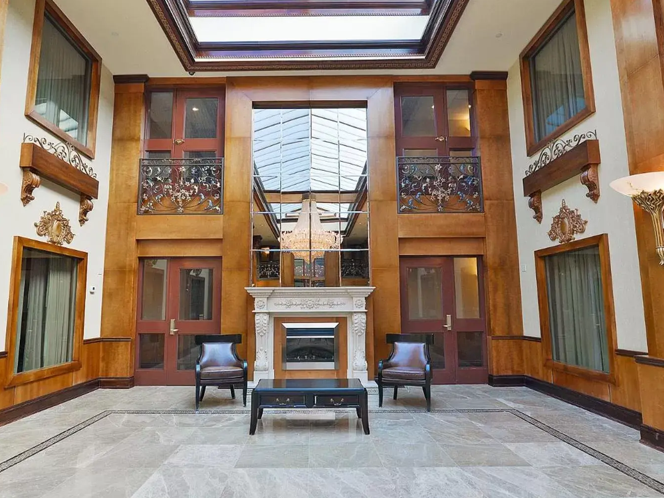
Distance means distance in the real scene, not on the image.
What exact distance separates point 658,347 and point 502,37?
484 cm

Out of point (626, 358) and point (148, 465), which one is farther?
point (626, 358)

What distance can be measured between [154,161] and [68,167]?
171 cm

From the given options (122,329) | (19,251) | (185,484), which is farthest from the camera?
(122,329)

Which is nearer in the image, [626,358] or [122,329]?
[626,358]

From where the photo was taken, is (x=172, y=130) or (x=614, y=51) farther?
(x=172, y=130)

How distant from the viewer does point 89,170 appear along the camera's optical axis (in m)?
6.56

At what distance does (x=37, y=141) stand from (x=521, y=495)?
610cm

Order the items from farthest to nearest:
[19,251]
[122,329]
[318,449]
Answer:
[122,329], [19,251], [318,449]

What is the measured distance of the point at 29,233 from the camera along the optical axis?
17.0ft

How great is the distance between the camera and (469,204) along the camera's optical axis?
757 cm

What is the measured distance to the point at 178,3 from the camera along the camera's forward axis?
6.04 m

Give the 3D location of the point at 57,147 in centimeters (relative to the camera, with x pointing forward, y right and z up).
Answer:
(573, -360, 133)

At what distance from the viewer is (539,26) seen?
21.6 ft

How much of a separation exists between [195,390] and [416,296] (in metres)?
3.74

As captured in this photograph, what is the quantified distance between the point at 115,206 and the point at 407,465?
5.94 meters

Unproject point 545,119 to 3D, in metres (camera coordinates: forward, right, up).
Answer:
(6.77, 3.12, 1.90)

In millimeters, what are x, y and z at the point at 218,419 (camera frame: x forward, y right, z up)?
(5012, -1280, -1908)

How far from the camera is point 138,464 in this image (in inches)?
141

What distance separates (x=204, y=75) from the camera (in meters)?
7.47

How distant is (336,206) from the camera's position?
24.6ft

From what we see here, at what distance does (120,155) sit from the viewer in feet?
23.9

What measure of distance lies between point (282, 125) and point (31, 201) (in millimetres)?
3958
